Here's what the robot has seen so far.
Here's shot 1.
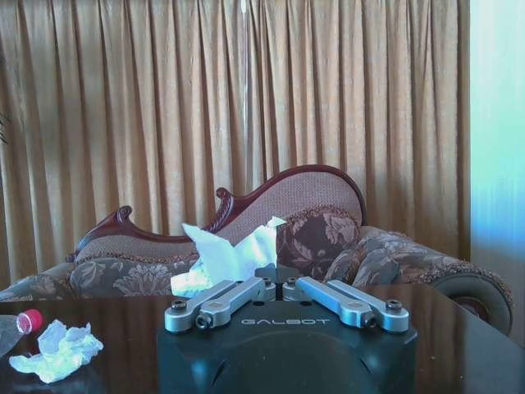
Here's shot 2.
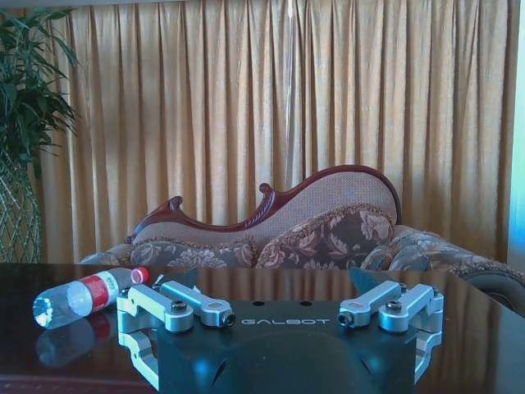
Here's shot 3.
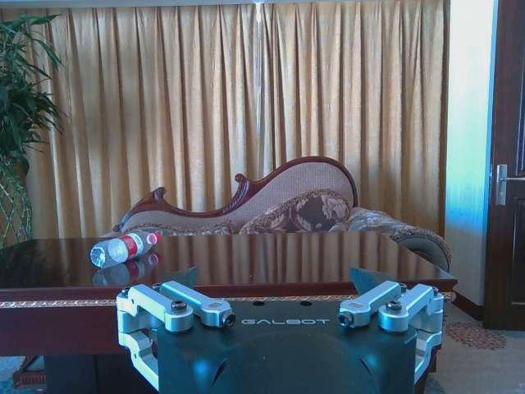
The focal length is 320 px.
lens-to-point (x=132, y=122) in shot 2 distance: 2.56 m
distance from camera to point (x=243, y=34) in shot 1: 2.28 m
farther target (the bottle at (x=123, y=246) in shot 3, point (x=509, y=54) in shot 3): Point (x=509, y=54) in shot 3
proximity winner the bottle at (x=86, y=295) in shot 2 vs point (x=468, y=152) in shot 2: The bottle at (x=86, y=295) in shot 2
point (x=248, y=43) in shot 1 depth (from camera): 2.28 m
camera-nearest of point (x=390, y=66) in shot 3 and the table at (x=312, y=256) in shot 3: The table at (x=312, y=256) in shot 3
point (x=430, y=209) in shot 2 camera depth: 2.45 m
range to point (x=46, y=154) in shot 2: 2.59 m
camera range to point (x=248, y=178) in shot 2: 2.52 m
